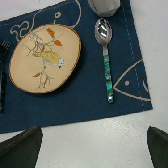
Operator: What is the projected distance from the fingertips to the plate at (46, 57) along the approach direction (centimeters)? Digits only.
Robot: 30.6
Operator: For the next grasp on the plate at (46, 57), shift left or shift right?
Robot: left
